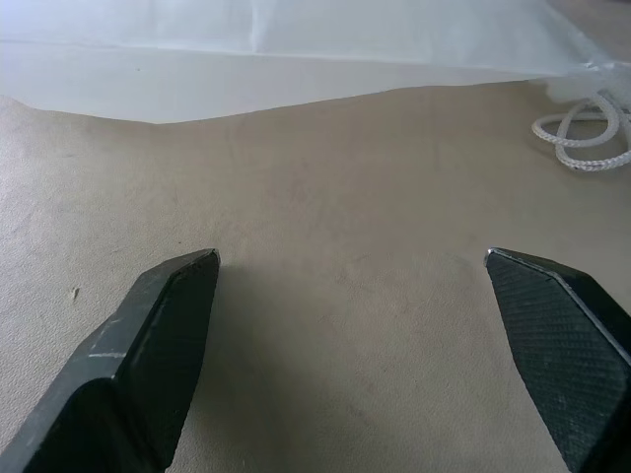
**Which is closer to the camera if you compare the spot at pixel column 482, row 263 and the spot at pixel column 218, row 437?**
spot at pixel column 218, row 437

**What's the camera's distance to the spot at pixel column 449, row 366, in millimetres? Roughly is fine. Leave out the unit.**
95

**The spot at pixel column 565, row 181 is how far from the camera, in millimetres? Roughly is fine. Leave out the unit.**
141

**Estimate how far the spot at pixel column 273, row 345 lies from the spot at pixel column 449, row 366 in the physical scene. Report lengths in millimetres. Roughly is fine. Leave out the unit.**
43

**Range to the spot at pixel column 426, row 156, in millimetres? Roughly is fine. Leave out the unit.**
142

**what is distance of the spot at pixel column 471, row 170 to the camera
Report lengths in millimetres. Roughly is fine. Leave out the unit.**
140

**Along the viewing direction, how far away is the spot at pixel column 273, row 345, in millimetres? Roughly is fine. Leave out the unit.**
94

